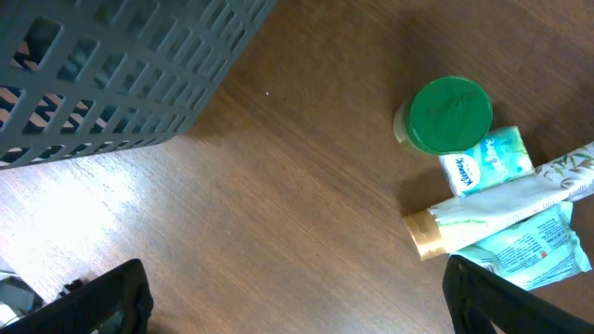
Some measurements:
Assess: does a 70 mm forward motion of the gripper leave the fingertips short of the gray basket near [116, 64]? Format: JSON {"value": true}
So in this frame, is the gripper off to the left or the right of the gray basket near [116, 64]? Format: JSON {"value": "right"}
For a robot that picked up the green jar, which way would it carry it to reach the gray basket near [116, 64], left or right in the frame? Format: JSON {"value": "left"}
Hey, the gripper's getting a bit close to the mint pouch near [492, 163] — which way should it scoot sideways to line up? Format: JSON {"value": "right"}
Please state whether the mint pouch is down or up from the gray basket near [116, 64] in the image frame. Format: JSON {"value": "down"}
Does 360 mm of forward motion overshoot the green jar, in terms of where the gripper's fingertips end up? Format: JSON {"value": true}
